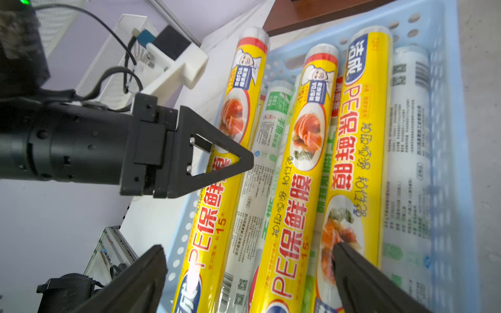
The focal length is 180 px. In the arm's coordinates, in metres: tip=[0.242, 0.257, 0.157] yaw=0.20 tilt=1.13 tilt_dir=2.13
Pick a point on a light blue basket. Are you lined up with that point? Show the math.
Light blue basket: at (453, 211)
Spot straight below the gripper: (297, 258)
Error right in the picture ~ 0.097 m
Error up in the picture ~ 0.020 m
Picture right, in the arm's axes = (cos(yaw), sin(yaw)) = (cos(0.20), sin(0.20)) = (0.980, 0.199)
Picture up, in the arm's axes = (-sin(yaw), cos(yaw)) = (-0.199, 0.980)
Move = error right * picture right + error up * picture up = 0.097 * (0.980, 0.199) + 0.020 * (-0.199, 0.980) = (0.091, 0.039) m
Goal = tip + move = (0.242, 0.257) + (0.091, 0.039) = (0.333, 0.296) m
Distance to move = sqrt(0.091**2 + 0.039**2) = 0.099 m
Lined up (within 0.02 m)? 0.099 >= 0.02, so no
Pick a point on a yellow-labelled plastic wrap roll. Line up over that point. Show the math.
Yellow-labelled plastic wrap roll: at (279, 289)
Spot straight below the gripper: (297, 258)
Error right in the picture ~ -0.016 m
Error up in the picture ~ -0.019 m
Picture right, in the arm's axes = (cos(yaw), sin(yaw)) = (cos(0.20), sin(0.20)) = (0.980, 0.199)
Picture up, in the arm's axes = (-sin(yaw), cos(yaw)) = (-0.199, 0.980)
Move = error right * picture right + error up * picture up = -0.016 * (0.980, 0.199) + (-0.019) * (-0.199, 0.980) = (-0.012, -0.022) m
Goal = tip + move = (0.242, 0.257) + (-0.012, -0.022) = (0.230, 0.235) m
Distance to move = sqrt((-0.012)**2 + (-0.022)**2) = 0.025 m
Already lined up (within 0.02 m)? 0.025 >= 0.02, so no
